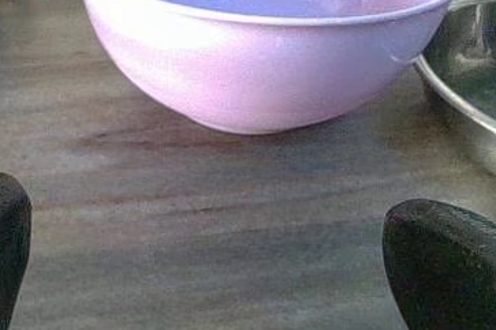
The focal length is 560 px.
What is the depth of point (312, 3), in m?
0.25
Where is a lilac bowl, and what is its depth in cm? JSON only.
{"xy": [254, 45], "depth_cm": 16.1}
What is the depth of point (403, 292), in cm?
9.5
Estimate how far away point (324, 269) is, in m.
0.17
